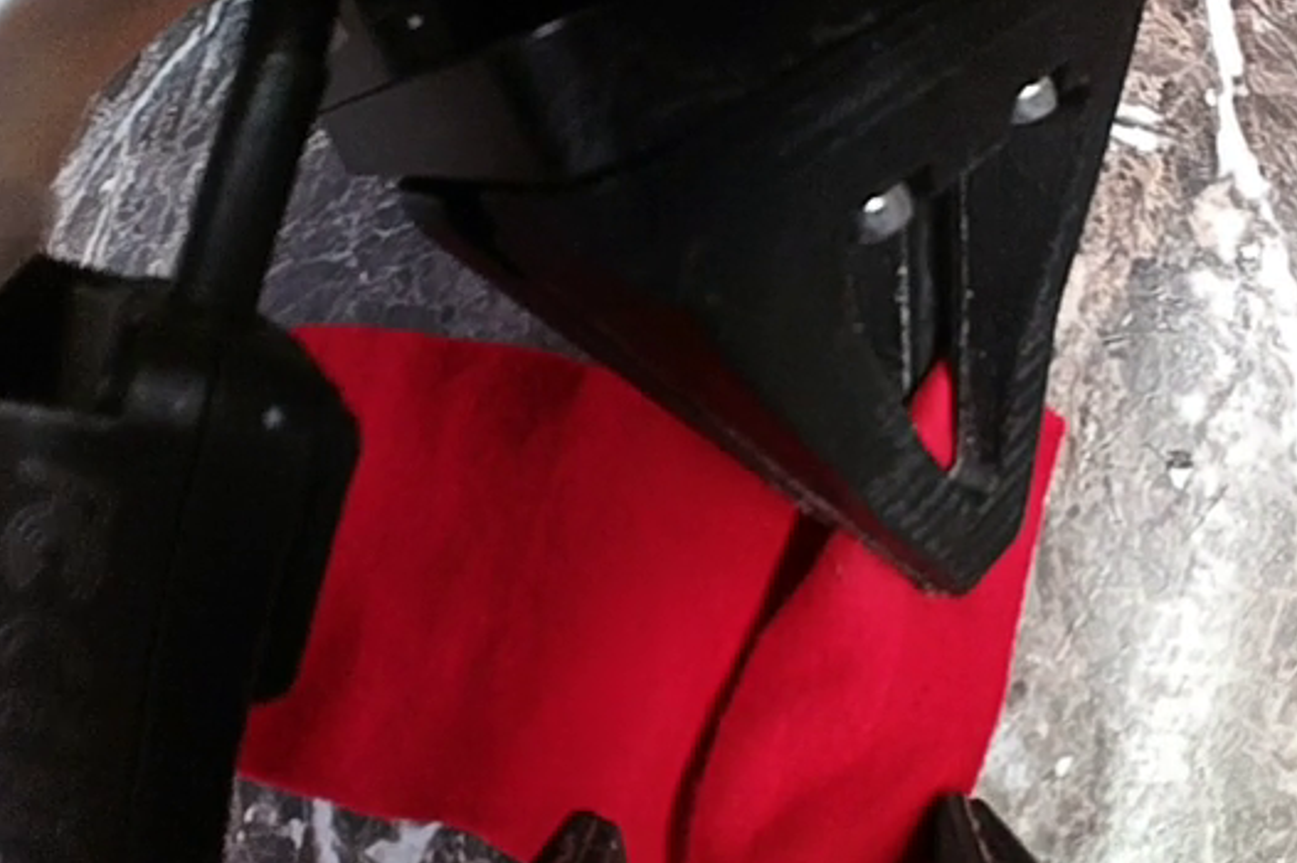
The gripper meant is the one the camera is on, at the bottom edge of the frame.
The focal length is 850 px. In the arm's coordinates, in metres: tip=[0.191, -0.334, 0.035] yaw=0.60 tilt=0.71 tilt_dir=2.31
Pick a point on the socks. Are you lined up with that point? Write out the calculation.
Socks: pixel (558, 615)
Where the gripper would land if it went straight down: (780, 831)
Gap right in the image ≈ -0.033 m
Gap up in the image ≈ 0.028 m
Image right, in the arm's axes = (cos(yaw), sin(yaw)) = (cos(0.60), sin(0.60)) = (0.825, 0.565)
Image up, in the arm's axes = (-sin(yaw), cos(yaw)) = (-0.565, 0.825)
Move = gap right × image right + gap up × image up = -0.033 × (0.825, 0.565) + 0.028 × (-0.565, 0.825) = (-0.043, 0.004) m
Target = tip + move = (0.191, -0.334) + (-0.043, 0.004) = (0.148, -0.330) m
Length of the move = √((-0.043)² + 0.004²) = 0.043 m
Lined up (within 0.02 m)? 0.043 ≥ 0.02, so no
